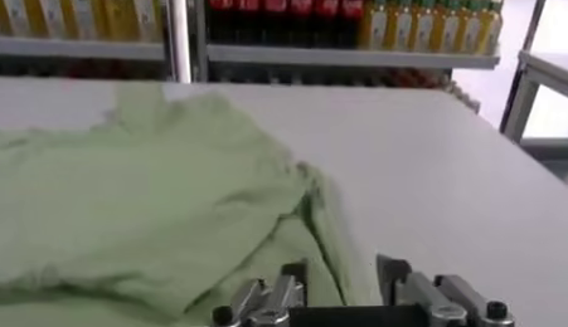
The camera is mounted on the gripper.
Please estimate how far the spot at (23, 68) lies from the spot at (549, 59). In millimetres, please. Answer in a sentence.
The distance from the spot at (23, 68) to the spot at (549, 59) is 1490 mm.

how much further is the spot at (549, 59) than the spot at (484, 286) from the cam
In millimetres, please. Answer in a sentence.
Measured from the camera, the spot at (549, 59) sits behind the spot at (484, 286) by 693 mm.

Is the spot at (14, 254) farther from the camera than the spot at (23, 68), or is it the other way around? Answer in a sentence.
Of the spot at (14, 254) and the spot at (23, 68), the one farther from the camera is the spot at (23, 68).

